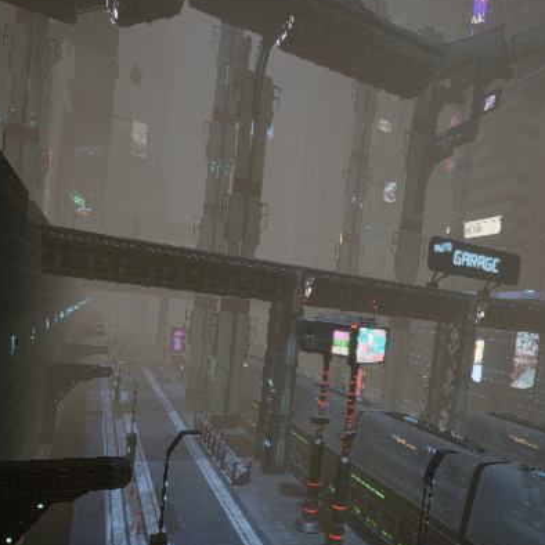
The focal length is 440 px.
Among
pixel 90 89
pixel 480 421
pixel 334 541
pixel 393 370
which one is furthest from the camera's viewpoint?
pixel 90 89

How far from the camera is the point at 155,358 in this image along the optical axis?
2832 inches

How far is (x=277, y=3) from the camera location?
31.3 meters

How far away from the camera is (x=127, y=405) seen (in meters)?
38.8

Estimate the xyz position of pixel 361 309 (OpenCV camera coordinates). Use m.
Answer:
(5.73, 2.44, 27.45)

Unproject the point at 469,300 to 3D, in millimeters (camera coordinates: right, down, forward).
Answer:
(14121, 2110, 30238)

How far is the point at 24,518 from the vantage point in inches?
443

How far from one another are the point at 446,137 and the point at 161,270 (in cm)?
2854

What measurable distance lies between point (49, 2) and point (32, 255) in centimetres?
1806

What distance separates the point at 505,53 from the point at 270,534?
38892mm

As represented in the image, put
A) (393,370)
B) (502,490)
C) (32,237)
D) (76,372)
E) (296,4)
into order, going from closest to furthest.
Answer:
1. (502,490)
2. (32,237)
3. (76,372)
4. (296,4)
5. (393,370)

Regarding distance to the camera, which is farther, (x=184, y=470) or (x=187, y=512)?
(x=184, y=470)

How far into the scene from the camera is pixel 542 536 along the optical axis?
11824 mm

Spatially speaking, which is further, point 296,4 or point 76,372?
point 296,4

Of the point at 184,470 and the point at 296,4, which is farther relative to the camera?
the point at 296,4

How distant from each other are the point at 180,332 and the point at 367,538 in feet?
152

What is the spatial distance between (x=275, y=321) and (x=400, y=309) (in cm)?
811

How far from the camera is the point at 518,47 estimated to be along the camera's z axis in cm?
3831

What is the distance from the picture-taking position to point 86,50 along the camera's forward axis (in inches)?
2661

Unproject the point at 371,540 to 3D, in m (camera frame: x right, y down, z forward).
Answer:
(4.19, 11.36, 17.02)

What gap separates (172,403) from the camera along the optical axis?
41.2m

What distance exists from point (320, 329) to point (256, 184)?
19049 mm

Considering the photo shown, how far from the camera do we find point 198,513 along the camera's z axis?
19.2m
